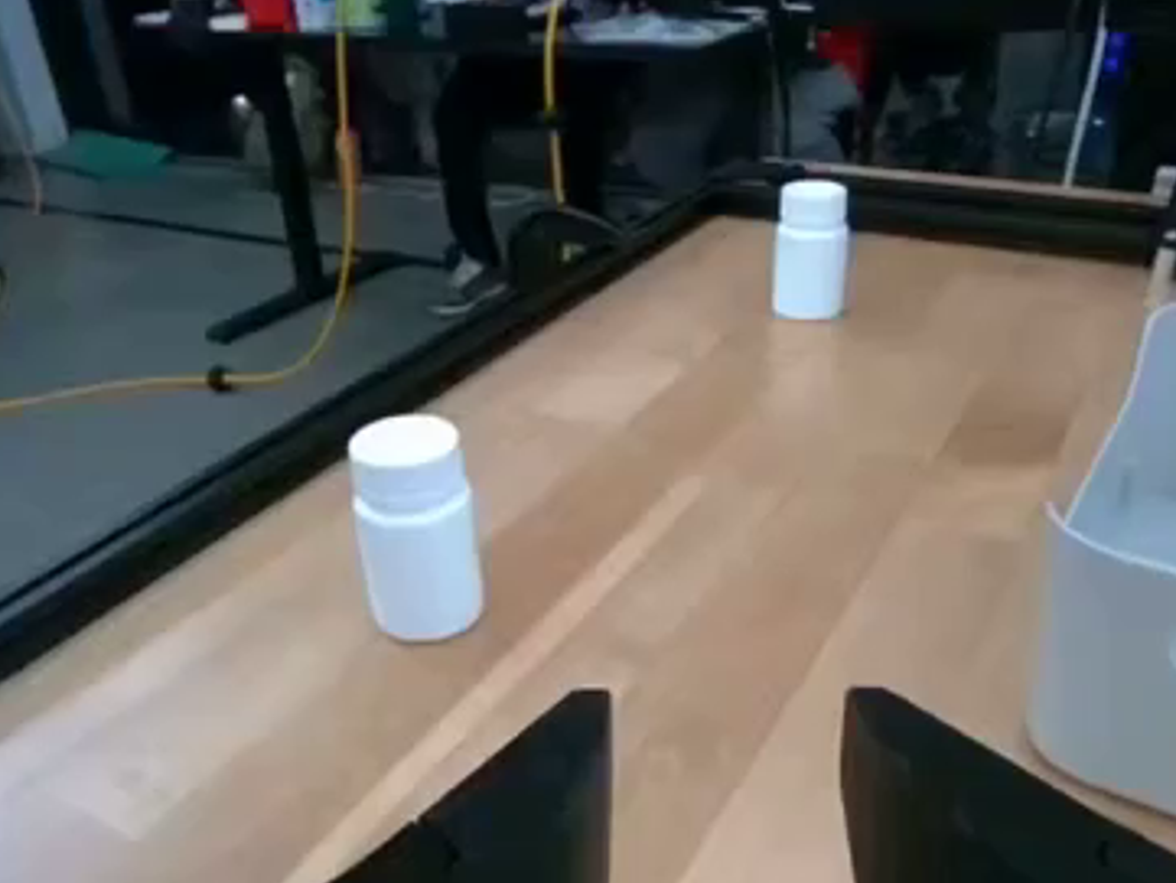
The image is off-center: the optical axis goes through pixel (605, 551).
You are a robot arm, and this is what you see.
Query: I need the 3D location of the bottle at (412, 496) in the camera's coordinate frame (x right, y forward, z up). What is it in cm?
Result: (-6.3, 34.3, 1.8)
